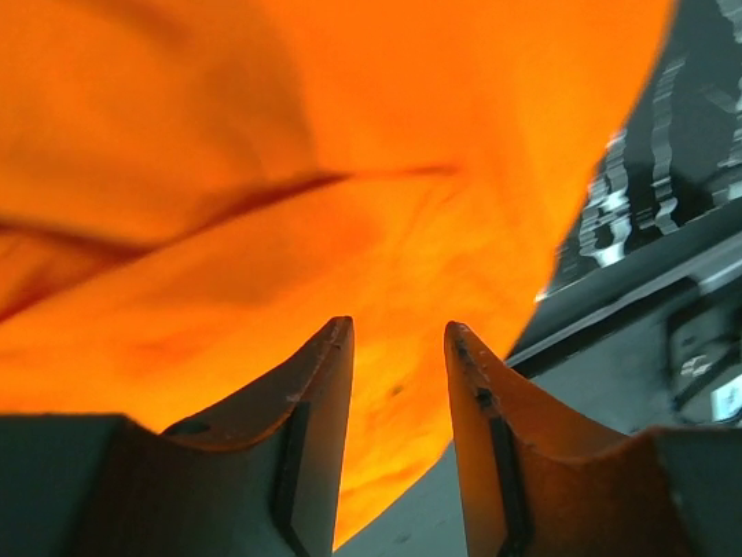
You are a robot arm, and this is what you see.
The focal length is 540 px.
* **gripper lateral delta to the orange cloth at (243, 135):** Left by 1.7 in.
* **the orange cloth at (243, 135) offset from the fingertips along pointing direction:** 1.7 in.
